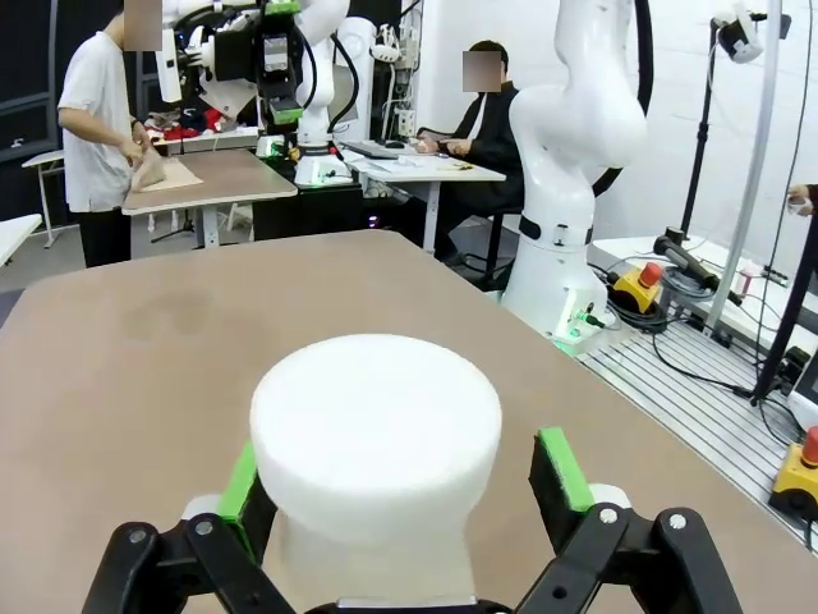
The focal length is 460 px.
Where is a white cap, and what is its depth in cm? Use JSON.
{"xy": [376, 427], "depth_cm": 8.1}
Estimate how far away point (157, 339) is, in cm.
41.7
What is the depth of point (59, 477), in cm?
24.3
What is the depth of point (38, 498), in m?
0.22
